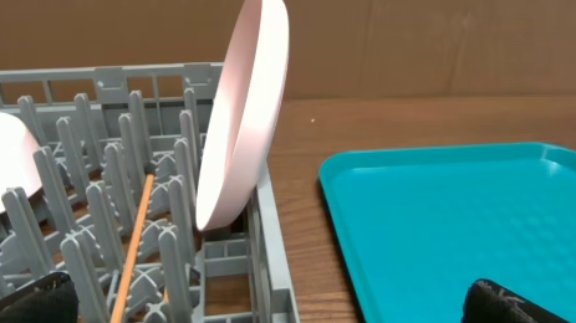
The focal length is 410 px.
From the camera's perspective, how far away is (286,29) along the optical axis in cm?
22.6

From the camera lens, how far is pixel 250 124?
0.215 m

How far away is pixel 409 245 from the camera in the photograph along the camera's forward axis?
34.9 cm

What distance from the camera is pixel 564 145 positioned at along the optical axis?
19.91 inches

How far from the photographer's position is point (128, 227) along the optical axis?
0.337 meters

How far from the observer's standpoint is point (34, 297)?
0.255ft

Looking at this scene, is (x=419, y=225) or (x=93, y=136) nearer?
(x=419, y=225)

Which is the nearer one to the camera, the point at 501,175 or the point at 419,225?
the point at 419,225

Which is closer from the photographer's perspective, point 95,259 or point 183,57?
point 95,259

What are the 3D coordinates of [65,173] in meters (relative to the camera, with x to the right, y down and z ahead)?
(-0.216, 0.011, 0.382)

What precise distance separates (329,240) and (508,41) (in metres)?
0.456

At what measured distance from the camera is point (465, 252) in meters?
0.342

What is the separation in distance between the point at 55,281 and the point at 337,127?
471mm

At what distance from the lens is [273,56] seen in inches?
8.46

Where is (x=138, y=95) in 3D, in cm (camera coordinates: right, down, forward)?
(-14.7, -6.5, 39.0)

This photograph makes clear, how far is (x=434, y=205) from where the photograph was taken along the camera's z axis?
0.395m

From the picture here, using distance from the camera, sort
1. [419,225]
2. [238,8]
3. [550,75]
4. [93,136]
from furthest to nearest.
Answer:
[550,75] > [238,8] > [93,136] > [419,225]

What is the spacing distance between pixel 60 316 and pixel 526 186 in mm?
449

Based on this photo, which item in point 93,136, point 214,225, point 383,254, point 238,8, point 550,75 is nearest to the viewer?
point 214,225

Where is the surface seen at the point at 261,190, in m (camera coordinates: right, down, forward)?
(-0.015, 0.017, 0.235)

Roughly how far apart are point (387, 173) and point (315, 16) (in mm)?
253

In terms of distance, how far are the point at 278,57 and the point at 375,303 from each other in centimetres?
18.9

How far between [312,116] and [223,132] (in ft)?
0.737
